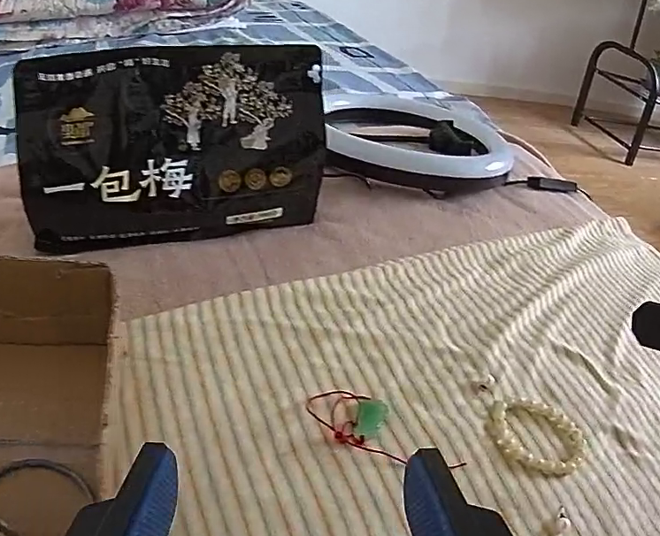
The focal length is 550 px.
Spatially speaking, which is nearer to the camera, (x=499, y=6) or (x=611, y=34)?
(x=499, y=6)

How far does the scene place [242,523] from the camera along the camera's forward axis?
237 mm

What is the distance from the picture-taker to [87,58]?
1.116ft

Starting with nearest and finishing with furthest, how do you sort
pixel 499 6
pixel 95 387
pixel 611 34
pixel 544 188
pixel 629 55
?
1. pixel 95 387
2. pixel 544 188
3. pixel 629 55
4. pixel 499 6
5. pixel 611 34

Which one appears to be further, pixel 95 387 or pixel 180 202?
pixel 180 202

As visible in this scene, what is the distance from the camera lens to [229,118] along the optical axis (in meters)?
0.40

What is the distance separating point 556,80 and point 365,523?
224.4cm

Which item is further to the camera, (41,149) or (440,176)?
(440,176)

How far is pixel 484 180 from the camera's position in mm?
536

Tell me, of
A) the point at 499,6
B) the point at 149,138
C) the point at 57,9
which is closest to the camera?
the point at 149,138

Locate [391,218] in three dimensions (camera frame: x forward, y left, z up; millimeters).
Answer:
(486, -55, 44)

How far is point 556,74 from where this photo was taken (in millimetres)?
2048

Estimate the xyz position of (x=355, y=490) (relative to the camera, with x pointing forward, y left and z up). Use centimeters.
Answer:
(26.1, -1.4, -11.2)

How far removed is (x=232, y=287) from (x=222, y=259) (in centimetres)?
3.4

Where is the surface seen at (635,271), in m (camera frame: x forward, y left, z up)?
(0.474, -0.299, 0.003)

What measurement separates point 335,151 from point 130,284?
250 mm

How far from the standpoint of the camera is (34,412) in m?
0.26

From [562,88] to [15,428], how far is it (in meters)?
2.35

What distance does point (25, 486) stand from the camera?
0.735ft

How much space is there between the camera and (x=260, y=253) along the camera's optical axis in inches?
16.44

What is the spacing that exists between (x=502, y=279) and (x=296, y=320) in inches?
7.19

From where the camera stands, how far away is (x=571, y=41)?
1961mm

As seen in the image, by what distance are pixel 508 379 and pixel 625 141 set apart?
6.297 feet
